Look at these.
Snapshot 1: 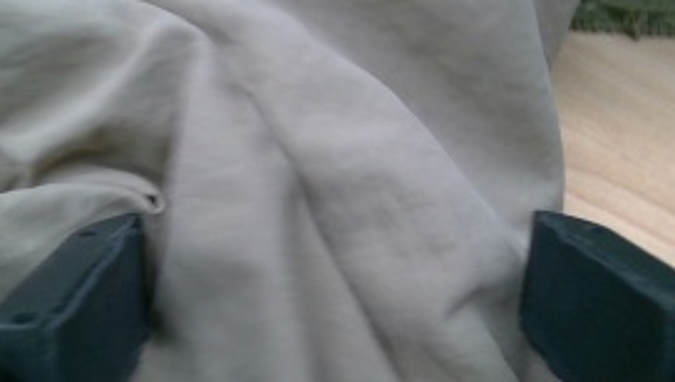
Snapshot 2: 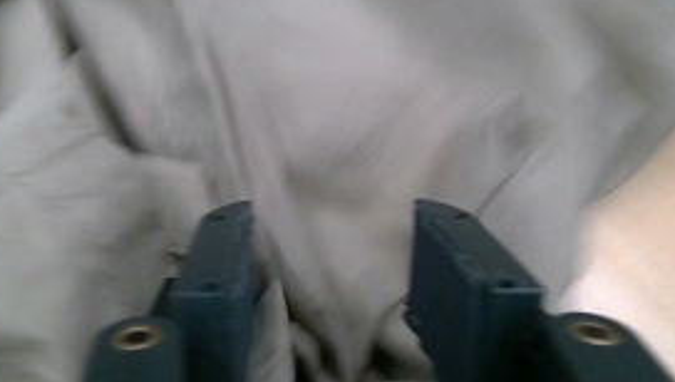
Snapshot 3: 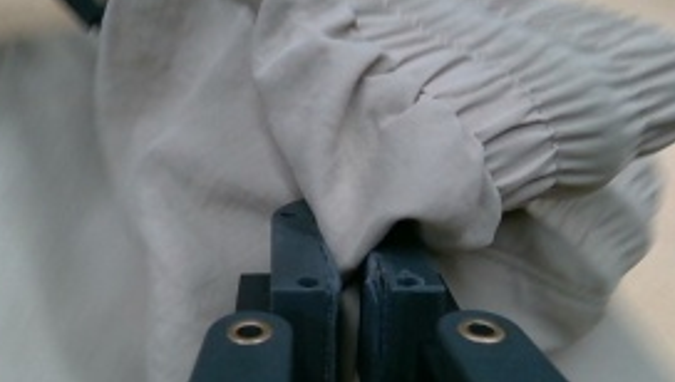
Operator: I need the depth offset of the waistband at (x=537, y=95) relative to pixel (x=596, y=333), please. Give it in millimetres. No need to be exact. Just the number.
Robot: -106
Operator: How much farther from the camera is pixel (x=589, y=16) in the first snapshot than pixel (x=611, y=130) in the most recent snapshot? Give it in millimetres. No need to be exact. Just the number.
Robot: 104
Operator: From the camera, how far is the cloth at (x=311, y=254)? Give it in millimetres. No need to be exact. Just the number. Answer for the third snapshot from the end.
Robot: 96
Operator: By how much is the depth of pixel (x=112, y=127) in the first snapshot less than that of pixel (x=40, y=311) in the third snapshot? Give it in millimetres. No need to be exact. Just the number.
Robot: 78
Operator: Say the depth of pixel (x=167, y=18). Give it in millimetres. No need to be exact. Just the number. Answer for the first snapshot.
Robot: 100
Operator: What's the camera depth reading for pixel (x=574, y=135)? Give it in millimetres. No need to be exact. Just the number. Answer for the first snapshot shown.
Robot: 180
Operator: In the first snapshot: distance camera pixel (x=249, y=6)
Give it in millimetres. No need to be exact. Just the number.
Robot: 106
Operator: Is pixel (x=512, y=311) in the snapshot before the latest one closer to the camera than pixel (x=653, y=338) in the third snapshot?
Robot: Yes.
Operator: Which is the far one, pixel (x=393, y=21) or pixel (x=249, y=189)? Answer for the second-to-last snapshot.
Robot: pixel (x=393, y=21)
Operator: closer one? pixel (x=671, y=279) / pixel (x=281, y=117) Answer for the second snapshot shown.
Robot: pixel (x=281, y=117)
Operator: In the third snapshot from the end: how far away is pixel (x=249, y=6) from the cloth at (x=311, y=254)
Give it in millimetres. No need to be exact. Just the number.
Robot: 50
